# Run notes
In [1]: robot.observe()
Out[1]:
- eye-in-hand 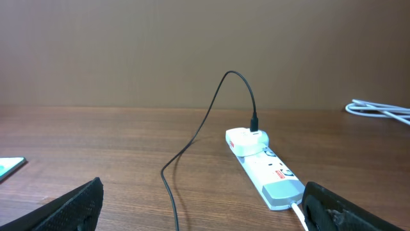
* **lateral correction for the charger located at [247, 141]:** 8 cm to the right
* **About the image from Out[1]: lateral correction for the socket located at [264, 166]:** Right
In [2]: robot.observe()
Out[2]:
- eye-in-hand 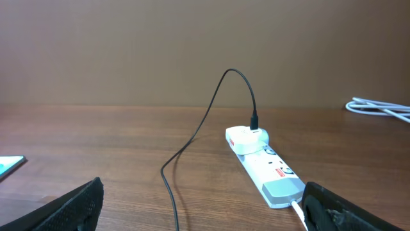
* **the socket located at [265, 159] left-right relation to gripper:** Right
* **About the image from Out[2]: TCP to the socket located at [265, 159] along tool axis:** 22 cm
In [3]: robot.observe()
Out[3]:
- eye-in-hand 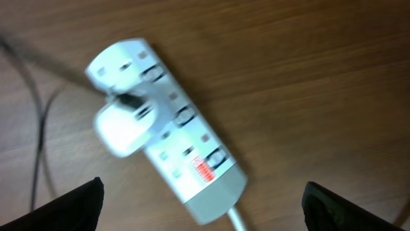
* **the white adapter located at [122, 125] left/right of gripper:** Left
